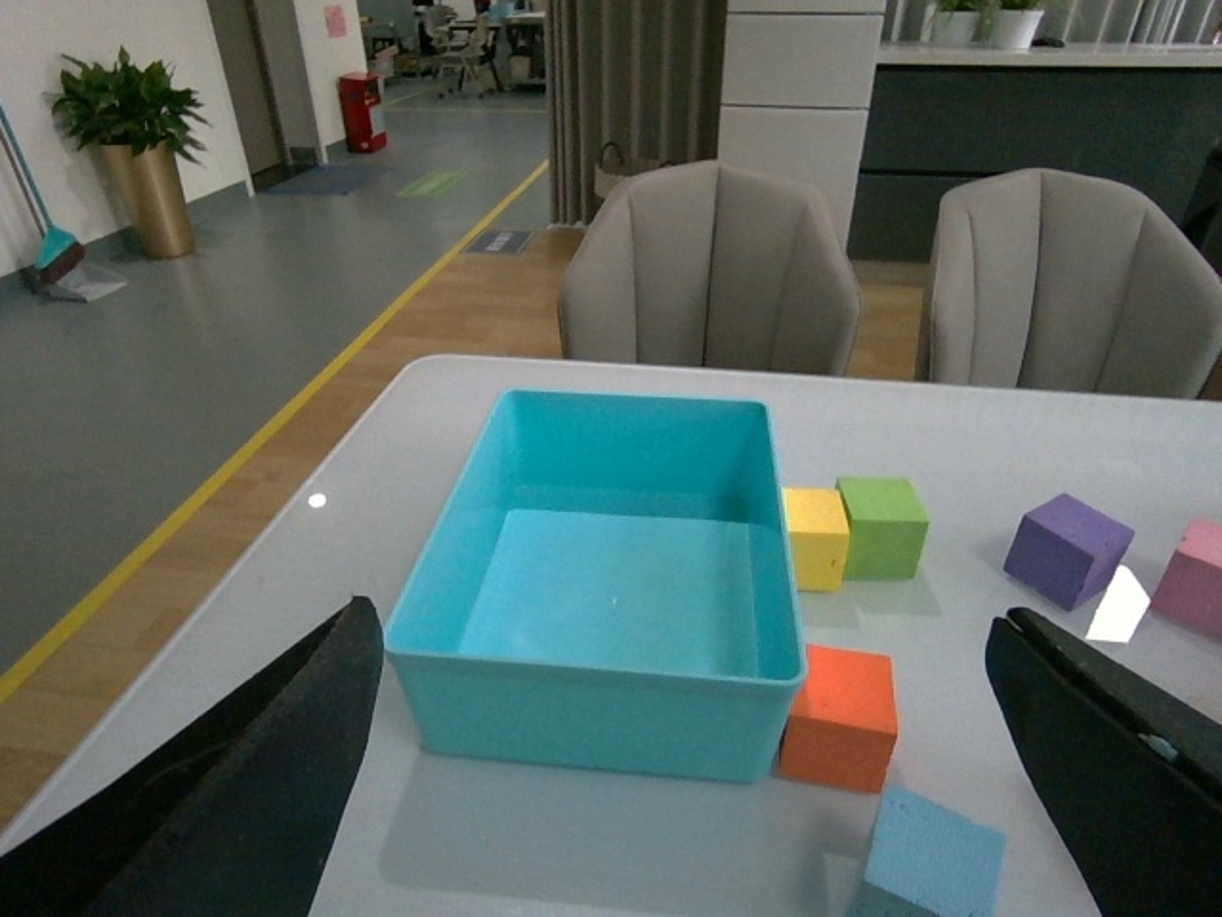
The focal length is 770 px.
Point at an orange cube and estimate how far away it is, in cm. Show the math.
Location: (841, 713)
Endpoints: (830, 785), (856, 652)
Apparent size = √((856 - 830)² + (785 - 652)²) = 136 px
Actual size ≈ 7.9 cm
Depth = focal length × actual size / apparent size = 770 × 7.9 / 136 = 44.7 cm
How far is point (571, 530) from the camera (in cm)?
66.7
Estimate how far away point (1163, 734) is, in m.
0.073
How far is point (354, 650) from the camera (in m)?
0.091
